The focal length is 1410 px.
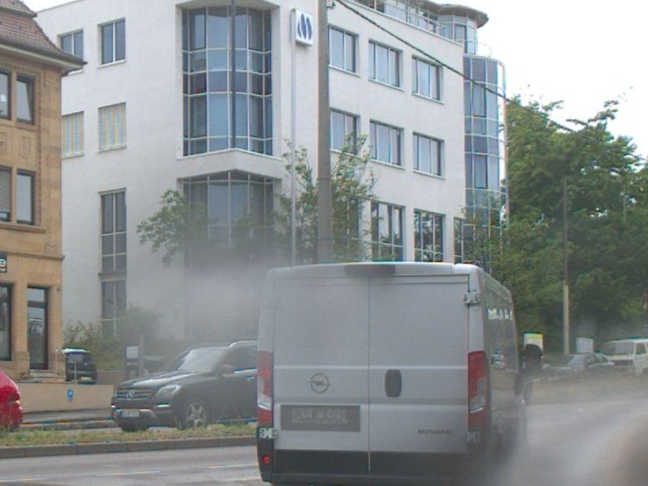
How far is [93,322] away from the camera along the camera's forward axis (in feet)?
191

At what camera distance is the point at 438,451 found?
459 inches

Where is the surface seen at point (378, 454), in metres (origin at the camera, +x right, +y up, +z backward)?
(0.45, -1.67, -11.77)

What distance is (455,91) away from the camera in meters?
69.7

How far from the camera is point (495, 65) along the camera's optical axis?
7336 cm

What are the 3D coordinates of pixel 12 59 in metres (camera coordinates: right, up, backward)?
(-10.30, 5.82, -46.34)

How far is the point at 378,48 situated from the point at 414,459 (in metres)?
53.6

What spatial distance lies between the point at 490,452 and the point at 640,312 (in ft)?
206

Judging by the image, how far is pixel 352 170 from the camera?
6169 centimetres

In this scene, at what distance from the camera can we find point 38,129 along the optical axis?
47.2 m

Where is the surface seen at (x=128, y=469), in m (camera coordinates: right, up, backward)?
(-2.41, -2.68, -17.26)

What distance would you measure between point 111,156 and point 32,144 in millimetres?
11753

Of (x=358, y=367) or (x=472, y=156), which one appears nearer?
(x=358, y=367)

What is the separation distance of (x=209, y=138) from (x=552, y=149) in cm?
2914

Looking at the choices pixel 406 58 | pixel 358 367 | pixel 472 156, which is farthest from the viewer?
pixel 472 156

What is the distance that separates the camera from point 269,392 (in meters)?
12.0

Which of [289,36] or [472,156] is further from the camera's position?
[472,156]

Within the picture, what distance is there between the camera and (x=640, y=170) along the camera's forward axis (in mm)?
79189

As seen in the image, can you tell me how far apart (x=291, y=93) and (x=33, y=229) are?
1538 centimetres

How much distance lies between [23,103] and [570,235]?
38409 millimetres

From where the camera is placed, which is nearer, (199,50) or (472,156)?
(199,50)

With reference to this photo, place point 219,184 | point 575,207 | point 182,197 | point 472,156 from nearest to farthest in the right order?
point 182,197, point 219,184, point 472,156, point 575,207

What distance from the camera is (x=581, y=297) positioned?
73329 mm
